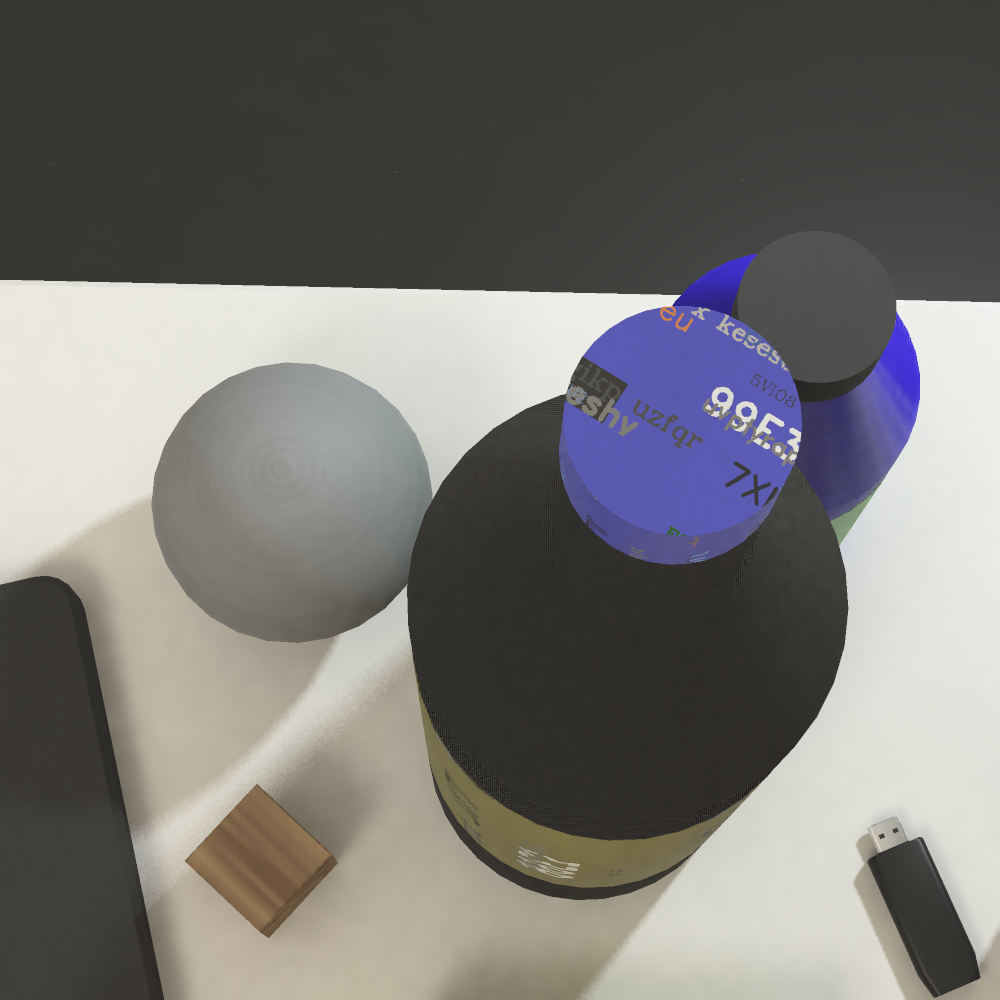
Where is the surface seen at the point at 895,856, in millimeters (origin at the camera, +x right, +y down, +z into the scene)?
(96, 86, 583)

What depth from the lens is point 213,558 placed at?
54.8 centimetres

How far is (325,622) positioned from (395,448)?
0.044 meters

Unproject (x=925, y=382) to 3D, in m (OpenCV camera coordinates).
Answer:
(0.109, -0.030, 0.617)

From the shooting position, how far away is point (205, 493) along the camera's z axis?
0.546m

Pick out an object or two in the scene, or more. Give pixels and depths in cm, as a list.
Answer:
- cube [262,861]: 56.3 cm
- bottle [625,608]: 34.6 cm

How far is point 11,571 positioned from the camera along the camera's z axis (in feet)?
1.980

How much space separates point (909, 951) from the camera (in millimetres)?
579

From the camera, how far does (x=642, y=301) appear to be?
2.040 ft

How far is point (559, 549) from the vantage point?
0.347 m

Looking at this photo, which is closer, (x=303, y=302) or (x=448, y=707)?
(x=448, y=707)

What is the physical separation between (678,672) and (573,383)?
0.080 m

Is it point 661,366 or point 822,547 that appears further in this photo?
point 822,547

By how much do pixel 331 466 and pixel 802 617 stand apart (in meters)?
0.179

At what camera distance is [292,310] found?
620 millimetres

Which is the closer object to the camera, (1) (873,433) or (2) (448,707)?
(2) (448,707)

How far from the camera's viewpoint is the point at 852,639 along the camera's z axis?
1.973ft

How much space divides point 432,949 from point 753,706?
0.216m
